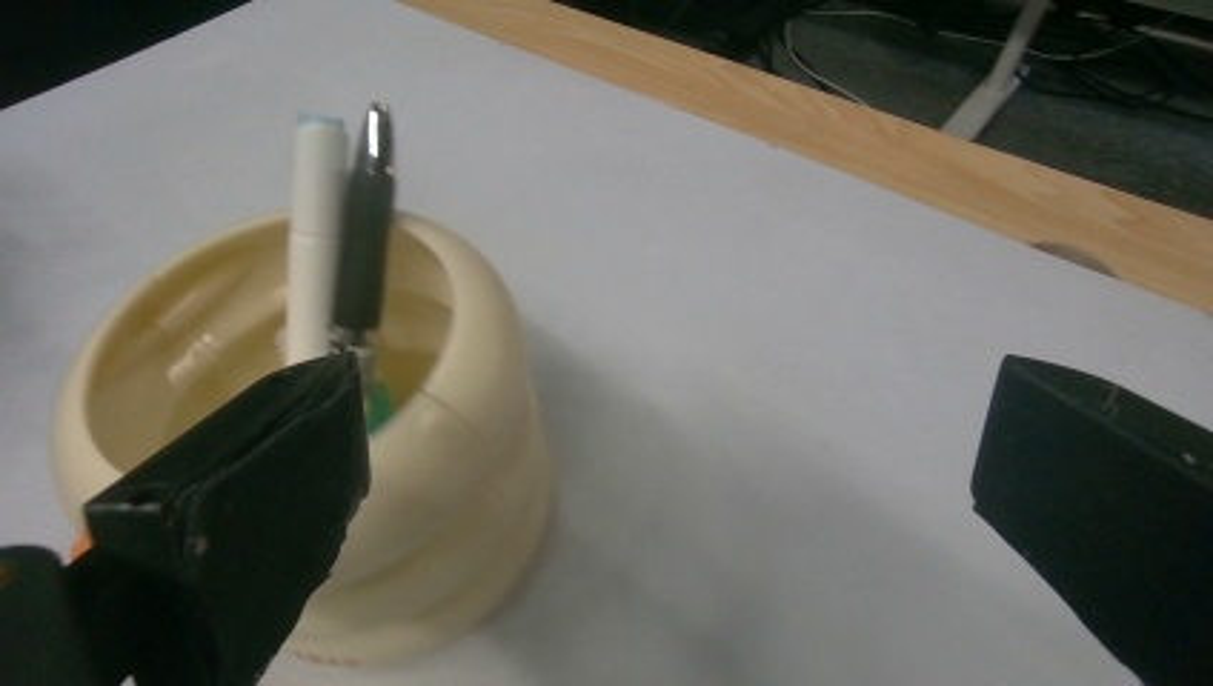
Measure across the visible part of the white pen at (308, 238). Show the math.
Physical size ≈ 1.1 cm
Opposite edges: (291, 237), (339, 241)
Apparent size = √((339 − 291)² + (241 − 237)²) = 48 px
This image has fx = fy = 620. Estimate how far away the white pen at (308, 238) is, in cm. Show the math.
Depth = focal length × physical size ÷ apparent size = 620 × 1.1 ÷ 48 = 14.2 cm
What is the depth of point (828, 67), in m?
1.560
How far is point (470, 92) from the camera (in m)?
0.373
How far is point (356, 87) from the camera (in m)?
0.382
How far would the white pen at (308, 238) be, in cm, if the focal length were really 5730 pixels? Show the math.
Depth = focal length × physical size ÷ apparent size = 5730 × 1.1 ÷ 48 = 131.3 cm
